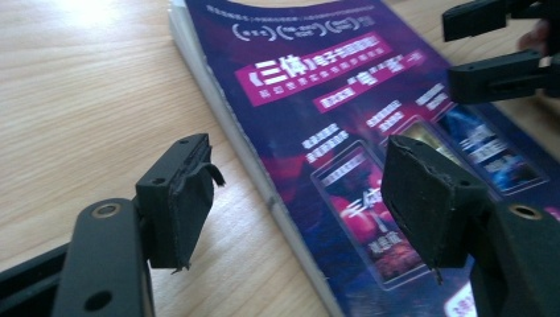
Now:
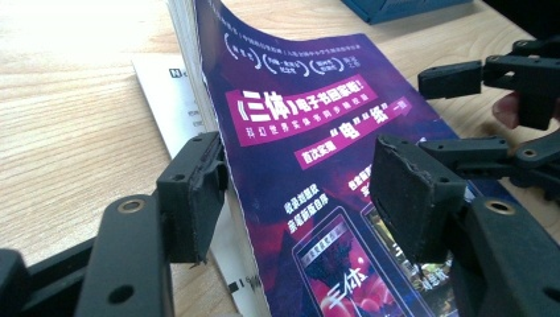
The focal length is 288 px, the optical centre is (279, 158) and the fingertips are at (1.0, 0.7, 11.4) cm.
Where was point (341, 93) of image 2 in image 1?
[357, 47]
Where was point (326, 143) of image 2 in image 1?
[344, 90]
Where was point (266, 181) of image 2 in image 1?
[283, 126]
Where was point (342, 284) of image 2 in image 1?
[362, 200]
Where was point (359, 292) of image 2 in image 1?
[379, 206]
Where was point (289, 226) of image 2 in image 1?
[308, 157]
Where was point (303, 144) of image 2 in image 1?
[321, 93]
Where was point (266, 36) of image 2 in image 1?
[280, 10]
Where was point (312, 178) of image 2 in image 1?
[331, 119]
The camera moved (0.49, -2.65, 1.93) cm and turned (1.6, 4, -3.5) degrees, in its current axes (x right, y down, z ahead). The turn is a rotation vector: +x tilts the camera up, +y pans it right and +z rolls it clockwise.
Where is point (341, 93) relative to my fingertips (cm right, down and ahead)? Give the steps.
Same point in image 1: (357, 47)
Lens distortion: small
With the camera's turn undone = (357, 47) rotated by (-1.6, -4, 3.5) degrees = (341, 62)
Shift in y = 62 - 93 = -31 px
Pixels from centre = 62 - 158 = -96 px
Depth = (focal length · move down - pixels from centre · move ahead) / shift = (288 · (-2.65) - (-96) · 1.93) / (-31) = (-763.2 - (-185.28)) / (-31) = -577.92 / (-31) = 18.6 cm
Right of the camera = (x - centre x) · depth / focal length = (341 - 279) · 18.6 / 288 = 4.0 cm
Down from the camera = (y - centre y) · depth / focal length = (93 - 158) · 18.6 / 288 = -4.2 cm
Offset = (right, down, depth) - fingertips = (4.0, -4.2, 18.6) - (1.0, 0.7, 11.4) = (3.0, -4.9, 7.2) cm
Is that point where the fingertips would close? no
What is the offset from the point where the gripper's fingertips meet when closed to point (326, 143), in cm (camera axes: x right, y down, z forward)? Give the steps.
Same point in image 1: (344, 90)
Lens distortion: small
With the camera's turn undone = (344, 90) rotated by (-1.6, -4, 3.5) degrees = (327, 103)
Shift in y = 103 - 143 = -40 px
Pixels from centre = 103 - 158 = -55 px
Depth = (focal length · move down - pixels from centre · move ahead) / shift = (288 · (-2.65) - (-55) · 1.93) / (-40) = (-763.2 - (-106.15)) / (-40) = -657.05 / (-40) = 16.4 cm
Right of the camera = (x - centre x) · depth / focal length = (326 - 279) · 16.4 / 288 = 2.7 cm
Down from the camera = (y - centre y) · depth / focal length = (143 - 158) · 16.4 / 288 = -0.9 cm
Offset = (right, down, depth) - fingertips = (2.7, -0.9, 16.4) - (1.0, 0.7, 11.4) = (1.7, -1.6, 5.0) cm
Is that point where the fingertips would close? no
